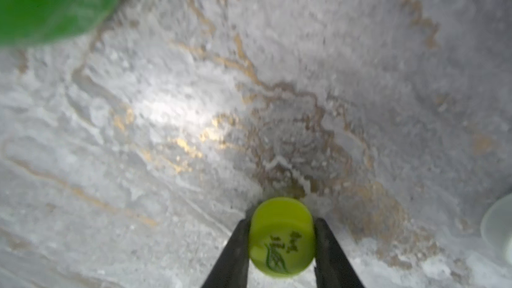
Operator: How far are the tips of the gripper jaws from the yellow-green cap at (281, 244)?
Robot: 0.015 metres
